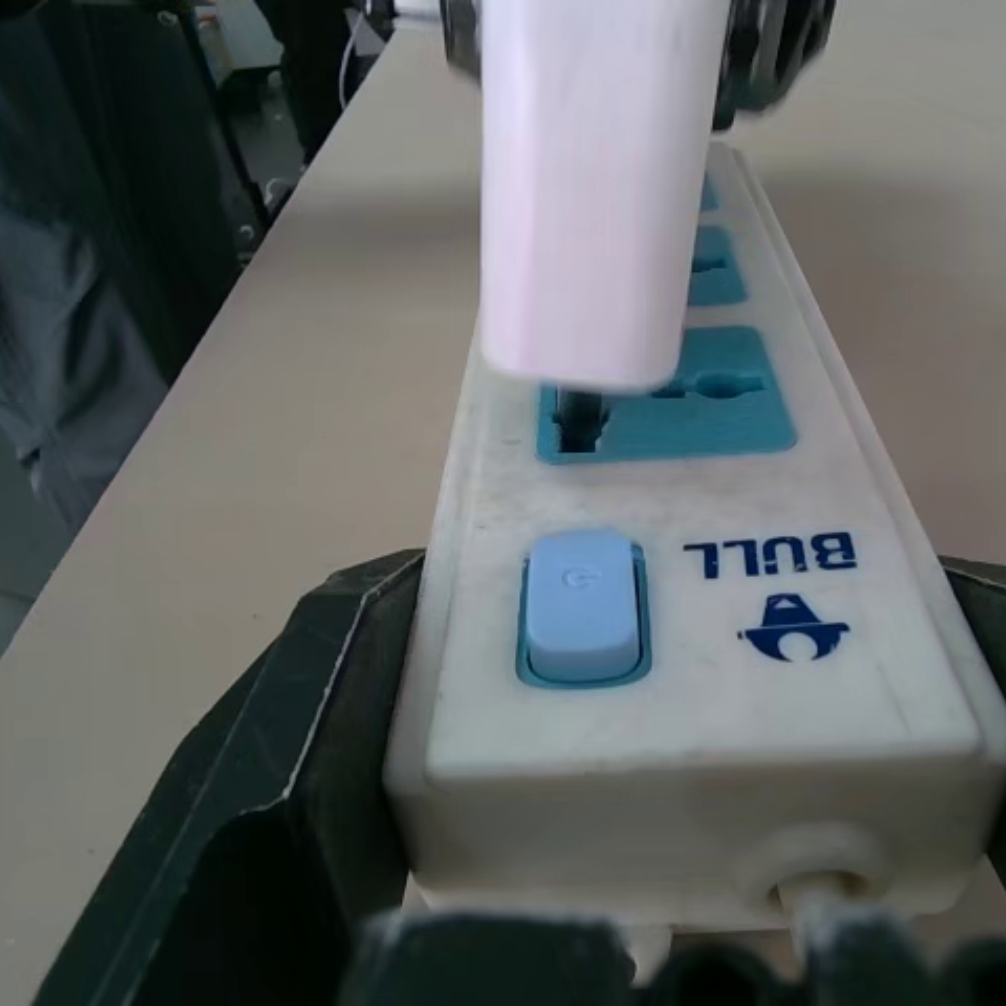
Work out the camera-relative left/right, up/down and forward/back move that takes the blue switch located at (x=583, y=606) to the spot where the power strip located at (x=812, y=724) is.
2cm to the right / 1cm down / 1cm back
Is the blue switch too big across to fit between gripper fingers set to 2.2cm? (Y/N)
N
